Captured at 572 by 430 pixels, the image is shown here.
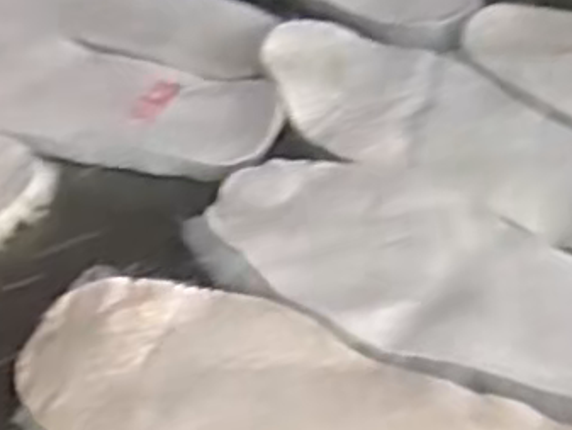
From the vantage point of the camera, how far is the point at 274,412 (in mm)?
355

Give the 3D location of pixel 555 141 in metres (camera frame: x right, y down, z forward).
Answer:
(0.119, -0.032, 0.452)

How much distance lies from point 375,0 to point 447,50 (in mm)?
65

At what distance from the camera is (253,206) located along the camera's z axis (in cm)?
43.8

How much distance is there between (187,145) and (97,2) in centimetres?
13.7

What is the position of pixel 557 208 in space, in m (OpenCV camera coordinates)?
(0.111, -0.003, 0.423)

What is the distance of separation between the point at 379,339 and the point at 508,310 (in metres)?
0.050

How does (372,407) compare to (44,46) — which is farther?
(44,46)

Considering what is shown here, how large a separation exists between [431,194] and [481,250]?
0.037 m

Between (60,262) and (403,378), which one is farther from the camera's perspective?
(60,262)

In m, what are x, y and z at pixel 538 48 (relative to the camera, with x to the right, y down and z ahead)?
(0.126, -0.083, 0.507)

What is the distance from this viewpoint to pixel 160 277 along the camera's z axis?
1.310 ft

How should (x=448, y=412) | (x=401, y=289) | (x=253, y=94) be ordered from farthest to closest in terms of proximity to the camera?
1. (x=253, y=94)
2. (x=401, y=289)
3. (x=448, y=412)

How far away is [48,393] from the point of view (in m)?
0.364

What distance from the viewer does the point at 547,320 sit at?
0.374 meters

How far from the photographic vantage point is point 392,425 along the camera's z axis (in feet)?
1.137

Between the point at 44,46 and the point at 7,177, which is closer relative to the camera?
the point at 7,177

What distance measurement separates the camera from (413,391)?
0.357m

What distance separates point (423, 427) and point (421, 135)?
0.161m

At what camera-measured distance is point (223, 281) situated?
1.311 feet

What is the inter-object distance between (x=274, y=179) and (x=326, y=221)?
1.52 inches

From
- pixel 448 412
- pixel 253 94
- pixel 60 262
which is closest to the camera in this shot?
pixel 448 412

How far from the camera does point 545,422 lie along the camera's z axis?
348 mm
